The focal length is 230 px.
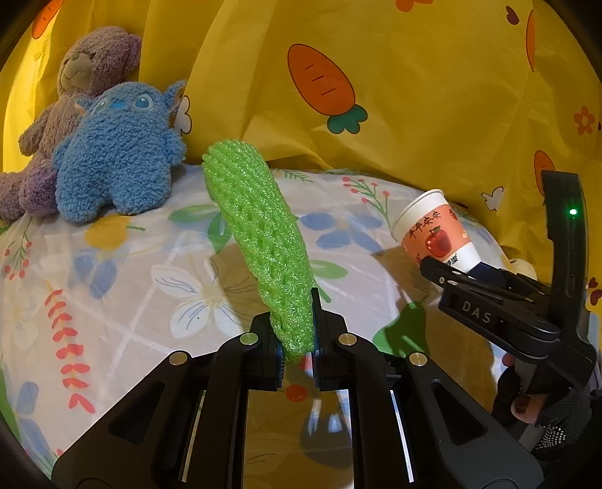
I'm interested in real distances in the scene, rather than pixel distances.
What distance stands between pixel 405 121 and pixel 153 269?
37.1 cm

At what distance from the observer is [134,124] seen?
7.57 inches

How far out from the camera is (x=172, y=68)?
0.745 ft

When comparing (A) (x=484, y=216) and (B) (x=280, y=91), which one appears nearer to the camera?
(B) (x=280, y=91)

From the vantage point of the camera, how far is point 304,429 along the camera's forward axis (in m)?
0.110

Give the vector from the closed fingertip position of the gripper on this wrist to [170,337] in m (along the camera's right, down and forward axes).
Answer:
(-0.093, 0.037, 0.008)

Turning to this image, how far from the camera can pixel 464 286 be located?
115 millimetres

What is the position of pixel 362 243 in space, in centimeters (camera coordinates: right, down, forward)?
(7.5, 0.4, 25.9)

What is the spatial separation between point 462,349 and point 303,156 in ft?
1.099

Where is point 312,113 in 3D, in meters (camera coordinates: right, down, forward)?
(0.023, -0.197, 0.319)

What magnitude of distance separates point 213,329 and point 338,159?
31.8cm

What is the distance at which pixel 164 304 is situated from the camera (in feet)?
0.511

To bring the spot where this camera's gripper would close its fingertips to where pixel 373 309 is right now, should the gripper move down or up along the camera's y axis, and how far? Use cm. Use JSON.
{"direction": "down", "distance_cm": 2.8}

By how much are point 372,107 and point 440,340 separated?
0.329 metres

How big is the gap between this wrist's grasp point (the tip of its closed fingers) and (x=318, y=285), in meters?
0.075

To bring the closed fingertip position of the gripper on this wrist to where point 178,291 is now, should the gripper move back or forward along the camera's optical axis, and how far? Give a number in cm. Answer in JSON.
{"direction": "forward", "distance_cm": 3.7}

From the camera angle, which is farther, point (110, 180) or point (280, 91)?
point (280, 91)

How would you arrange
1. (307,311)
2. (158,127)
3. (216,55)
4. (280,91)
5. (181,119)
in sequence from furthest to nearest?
(280,91), (181,119), (158,127), (216,55), (307,311)

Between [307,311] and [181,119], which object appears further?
[181,119]

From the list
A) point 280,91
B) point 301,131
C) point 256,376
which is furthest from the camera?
point 301,131

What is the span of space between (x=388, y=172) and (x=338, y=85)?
16.4cm

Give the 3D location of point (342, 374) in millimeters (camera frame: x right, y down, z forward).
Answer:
(15, 43, 64)

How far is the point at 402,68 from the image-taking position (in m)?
0.233

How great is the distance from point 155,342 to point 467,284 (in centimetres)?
22.0

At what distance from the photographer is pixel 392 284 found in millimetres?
220

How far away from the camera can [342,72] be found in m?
0.271

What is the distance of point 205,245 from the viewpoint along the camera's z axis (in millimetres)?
209
